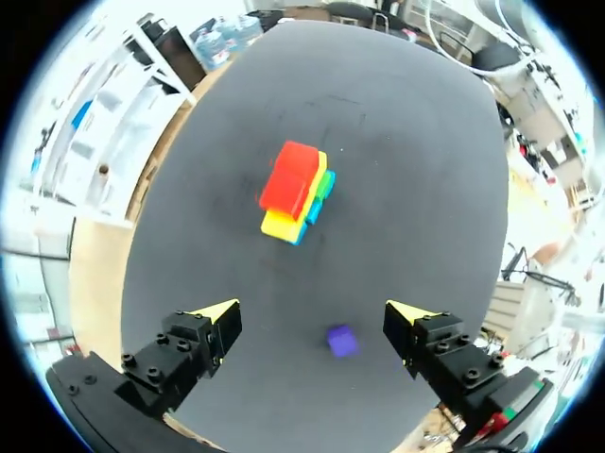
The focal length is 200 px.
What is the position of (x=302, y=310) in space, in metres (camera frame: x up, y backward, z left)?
(-0.108, -0.251, 0.013)

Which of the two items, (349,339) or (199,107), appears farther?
(199,107)

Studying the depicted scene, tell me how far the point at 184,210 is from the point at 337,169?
25.2 centimetres

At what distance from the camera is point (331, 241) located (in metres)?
0.261

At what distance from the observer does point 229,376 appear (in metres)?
0.241

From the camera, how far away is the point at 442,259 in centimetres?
24.8

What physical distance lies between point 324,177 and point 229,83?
34.1 cm

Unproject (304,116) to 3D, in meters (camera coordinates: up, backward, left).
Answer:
(0.189, -0.290, 0.011)

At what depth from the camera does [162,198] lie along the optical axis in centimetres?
28.6

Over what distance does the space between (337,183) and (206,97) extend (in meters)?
0.345

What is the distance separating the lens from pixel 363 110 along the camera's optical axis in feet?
0.939

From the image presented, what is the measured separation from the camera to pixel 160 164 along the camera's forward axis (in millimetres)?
298

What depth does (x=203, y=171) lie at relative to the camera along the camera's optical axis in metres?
0.288

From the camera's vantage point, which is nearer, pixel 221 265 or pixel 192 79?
pixel 221 265

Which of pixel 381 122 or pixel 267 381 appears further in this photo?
pixel 381 122

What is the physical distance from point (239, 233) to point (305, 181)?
158 mm

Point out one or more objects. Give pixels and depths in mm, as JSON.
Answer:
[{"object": "purple cube", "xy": [340, 341], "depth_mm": 215}]

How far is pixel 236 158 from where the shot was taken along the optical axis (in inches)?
11.29
